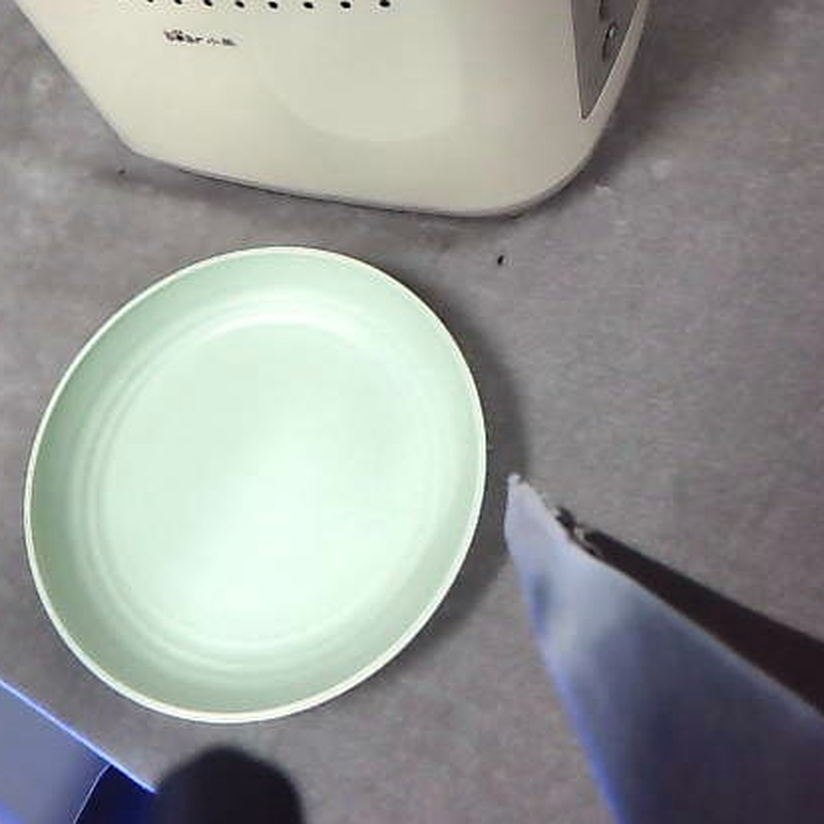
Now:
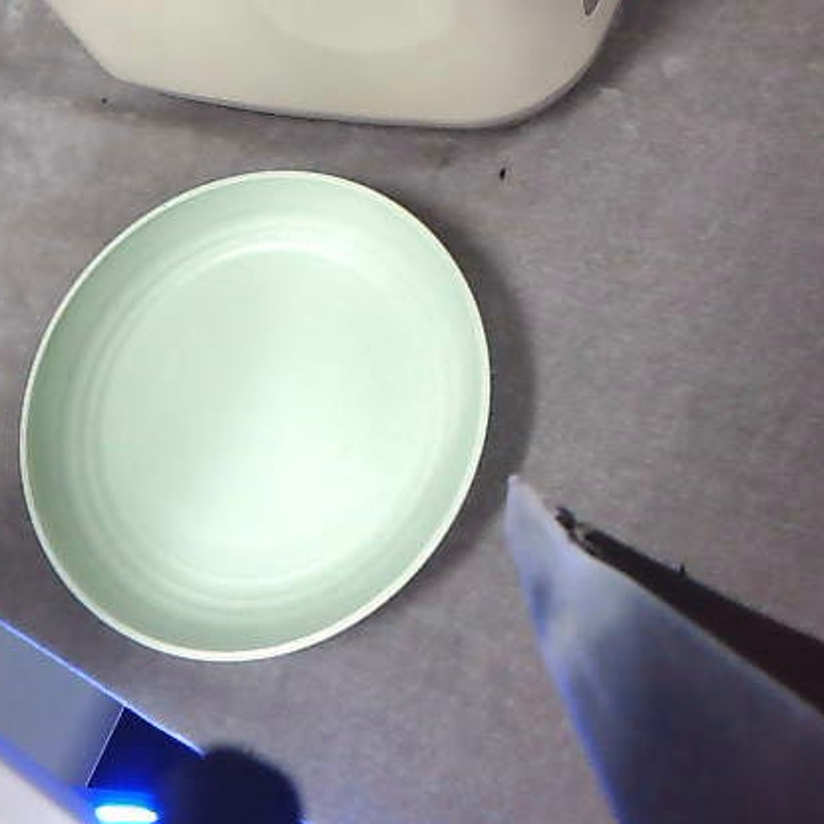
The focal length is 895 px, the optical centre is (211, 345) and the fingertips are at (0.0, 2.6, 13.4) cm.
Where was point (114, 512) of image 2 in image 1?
[113, 571]
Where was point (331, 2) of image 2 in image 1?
[347, 96]
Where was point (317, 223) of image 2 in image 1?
[322, 299]
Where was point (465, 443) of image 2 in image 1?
[461, 516]
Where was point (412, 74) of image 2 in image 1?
[419, 164]
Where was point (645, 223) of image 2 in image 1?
[635, 314]
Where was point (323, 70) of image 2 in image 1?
[335, 156]
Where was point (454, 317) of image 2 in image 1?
[453, 394]
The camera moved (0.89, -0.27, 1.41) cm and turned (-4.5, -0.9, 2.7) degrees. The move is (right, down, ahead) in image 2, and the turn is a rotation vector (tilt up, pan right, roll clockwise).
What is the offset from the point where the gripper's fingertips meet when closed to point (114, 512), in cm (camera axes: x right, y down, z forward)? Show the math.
In image 1: (113, 571)
Lens distortion: small
Corrected for the turn = (113, 571) rotated by (4.5, 0.9, -2.7) degrees = (138, 501)
Shift in x = 138 - 114 = 24 px
Pixels from centre = 138 - 211 = -73 px
Depth = (focal length * move right - pixels from centre * move ahead) / shift = (895 * 0.89 - (-73) * 1.41) / 24 = (796.55 - (-102.93)) / 24 = 899.48 / 24 = 37.5 cm
Right of the camera = (x - centre x) * depth / focal length = (114 - 211) * 37.5 / 895 = -4.1 cm
Down from the camera = (y - centre y) * depth / focal length = (512 - 345) * 37.5 / 895 = 7.0 cm
Offset = (right, down, depth) - fingertips = (-4.1, 7.0, 37.5) - (0.0, 2.6, 13.4) = (-4.1, 4.4, 24.1) cm
Between the fingers? no
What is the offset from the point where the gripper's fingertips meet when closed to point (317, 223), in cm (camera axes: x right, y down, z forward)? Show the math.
In image 1: (322, 299)
Lens distortion: small
Corrected for the turn = (322, 299) rotated by (4.5, 0.9, -2.7) degrees = (333, 222)
Shift in x = 333 - 317 = 16 px
Pixels from centre = 333 - 211 = 122 px
Depth = (focal length * move right - pixels from centre * move ahead) / shift = (895 * 0.89 - 122 * 1.41) / 16 = (796.55 - 172.02) / 16 = 624.53 / 16 = 39.0 cm
Right of the camera = (x - centre x) * depth / focal length = (317 - 211) * 39.0 / 895 = 4.6 cm
Down from the camera = (y - centre y) * depth / focal length = (223 - 345) * 39.0 / 895 = -5.3 cm
Offset = (right, down, depth) - fingertips = (4.6, -5.3, 39.0) - (0.0, 2.6, 13.4) = (4.6, -7.9, 25.6) cm
Between the fingers? no
